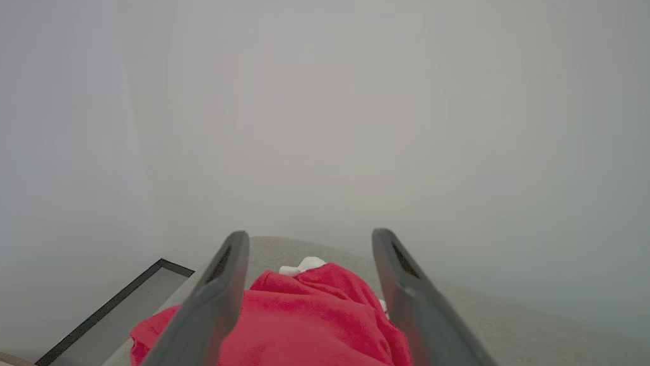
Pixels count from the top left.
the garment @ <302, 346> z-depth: 19.4 cm
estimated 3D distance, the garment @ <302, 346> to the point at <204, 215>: 49.1 cm
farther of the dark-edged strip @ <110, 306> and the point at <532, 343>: the dark-edged strip @ <110, 306>
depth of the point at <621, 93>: 34.6 cm
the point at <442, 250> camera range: 48.7 cm
